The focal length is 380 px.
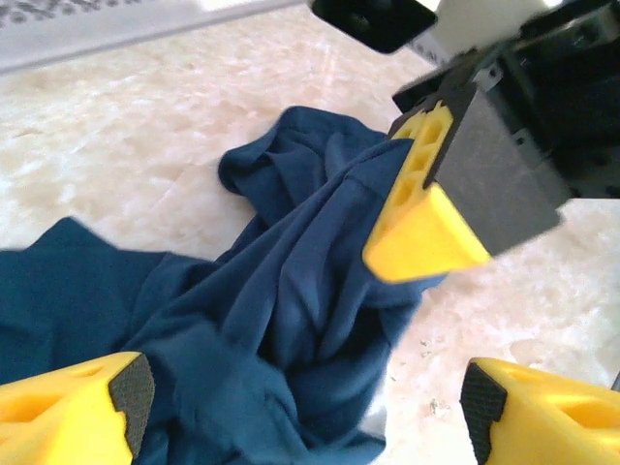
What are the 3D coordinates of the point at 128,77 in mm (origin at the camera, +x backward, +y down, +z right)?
(-496, -208, -230)

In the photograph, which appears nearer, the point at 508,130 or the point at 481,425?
the point at 481,425

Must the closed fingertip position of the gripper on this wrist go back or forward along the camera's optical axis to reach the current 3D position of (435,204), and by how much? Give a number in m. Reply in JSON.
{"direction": "forward", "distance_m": 0.025}

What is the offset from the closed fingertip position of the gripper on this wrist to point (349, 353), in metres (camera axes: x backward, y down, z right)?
(-0.098, 0.025, 0.022)

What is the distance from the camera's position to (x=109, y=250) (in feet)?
1.09

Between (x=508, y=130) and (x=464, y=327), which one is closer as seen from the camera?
(x=508, y=130)

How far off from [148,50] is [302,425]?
21.25 inches

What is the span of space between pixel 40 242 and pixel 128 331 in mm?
130

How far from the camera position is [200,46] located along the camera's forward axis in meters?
0.56

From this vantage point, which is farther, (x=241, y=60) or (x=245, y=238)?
(x=241, y=60)

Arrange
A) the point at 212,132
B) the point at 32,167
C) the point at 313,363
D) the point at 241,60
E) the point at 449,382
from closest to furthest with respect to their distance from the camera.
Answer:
1. the point at 313,363
2. the point at 449,382
3. the point at 32,167
4. the point at 212,132
5. the point at 241,60

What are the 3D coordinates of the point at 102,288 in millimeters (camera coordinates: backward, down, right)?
(-303, 42, -161)

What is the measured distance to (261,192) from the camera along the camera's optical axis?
385 mm

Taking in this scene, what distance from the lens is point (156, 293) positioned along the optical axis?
296 millimetres

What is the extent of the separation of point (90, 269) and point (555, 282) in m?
0.47

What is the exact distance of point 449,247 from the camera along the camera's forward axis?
12.6 cm

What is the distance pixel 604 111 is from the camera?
0.399 feet

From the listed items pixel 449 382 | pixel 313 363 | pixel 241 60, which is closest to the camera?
pixel 313 363

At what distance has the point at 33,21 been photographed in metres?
0.48

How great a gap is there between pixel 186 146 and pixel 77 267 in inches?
7.48

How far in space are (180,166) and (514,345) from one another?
390mm

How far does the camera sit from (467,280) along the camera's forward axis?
0.40 m

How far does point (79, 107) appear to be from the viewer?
0.45m

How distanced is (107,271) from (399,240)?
26.6cm

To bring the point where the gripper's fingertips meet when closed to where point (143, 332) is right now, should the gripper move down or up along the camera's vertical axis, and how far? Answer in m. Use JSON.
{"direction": "down", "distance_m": 0.031}

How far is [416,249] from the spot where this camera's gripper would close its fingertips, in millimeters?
61

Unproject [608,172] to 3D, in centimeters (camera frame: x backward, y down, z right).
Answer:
(-13.1, -2.2, 10.6)
